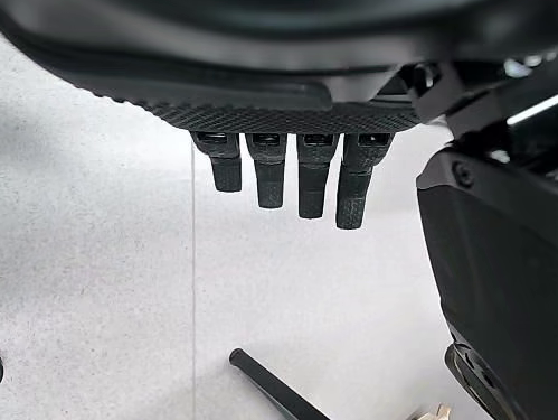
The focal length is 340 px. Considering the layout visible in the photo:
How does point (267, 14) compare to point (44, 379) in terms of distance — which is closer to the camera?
point (267, 14)

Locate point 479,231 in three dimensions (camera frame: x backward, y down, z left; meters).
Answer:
(-0.061, 0.004, -0.036)

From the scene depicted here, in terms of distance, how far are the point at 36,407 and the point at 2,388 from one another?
0.166 ft

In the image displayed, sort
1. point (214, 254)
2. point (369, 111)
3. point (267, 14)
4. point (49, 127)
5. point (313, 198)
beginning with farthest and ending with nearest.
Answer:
point (214, 254) > point (49, 127) > point (313, 198) > point (369, 111) > point (267, 14)

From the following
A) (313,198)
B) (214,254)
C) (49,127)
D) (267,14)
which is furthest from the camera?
(214,254)

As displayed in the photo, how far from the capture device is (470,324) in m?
0.07

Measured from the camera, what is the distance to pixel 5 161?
1.353 feet

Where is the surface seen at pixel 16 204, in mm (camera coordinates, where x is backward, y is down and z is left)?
(-421, -6, 317)

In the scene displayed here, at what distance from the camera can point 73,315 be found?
464 millimetres

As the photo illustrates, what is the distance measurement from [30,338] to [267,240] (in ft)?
1.28

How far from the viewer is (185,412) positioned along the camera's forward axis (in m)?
0.58

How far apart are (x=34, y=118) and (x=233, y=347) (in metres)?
0.47

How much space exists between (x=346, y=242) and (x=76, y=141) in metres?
0.59

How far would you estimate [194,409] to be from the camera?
23.14 inches

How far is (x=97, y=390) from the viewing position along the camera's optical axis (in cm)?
48.8

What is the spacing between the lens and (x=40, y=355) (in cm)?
44.6

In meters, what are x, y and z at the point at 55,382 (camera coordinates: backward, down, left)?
(-0.457, 0.236, 0.306)

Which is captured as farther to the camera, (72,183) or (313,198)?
(72,183)

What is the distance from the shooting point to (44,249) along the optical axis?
441 mm

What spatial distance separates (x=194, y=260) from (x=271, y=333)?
24.7 cm

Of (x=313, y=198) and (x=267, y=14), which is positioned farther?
(x=313, y=198)

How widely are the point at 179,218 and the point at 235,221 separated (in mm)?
105

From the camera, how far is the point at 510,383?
0.07 metres
